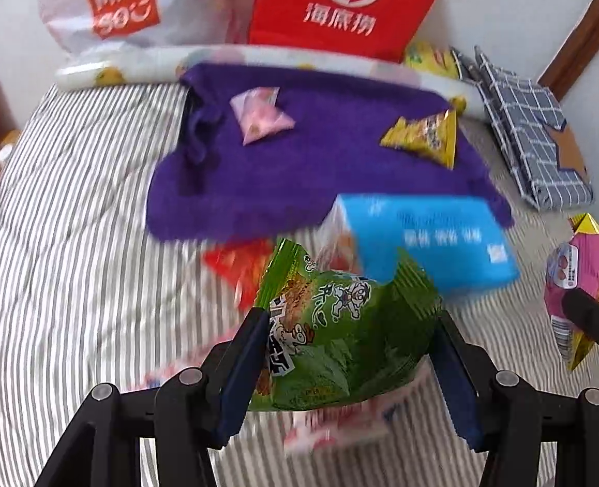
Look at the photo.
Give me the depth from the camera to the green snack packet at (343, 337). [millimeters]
~98 mm

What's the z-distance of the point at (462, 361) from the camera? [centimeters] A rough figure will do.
~7 cm

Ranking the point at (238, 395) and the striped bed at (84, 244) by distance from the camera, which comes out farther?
the striped bed at (84, 244)

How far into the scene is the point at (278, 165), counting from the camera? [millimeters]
~302 mm

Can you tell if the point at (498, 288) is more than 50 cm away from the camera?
no

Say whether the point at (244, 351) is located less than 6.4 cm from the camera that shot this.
no

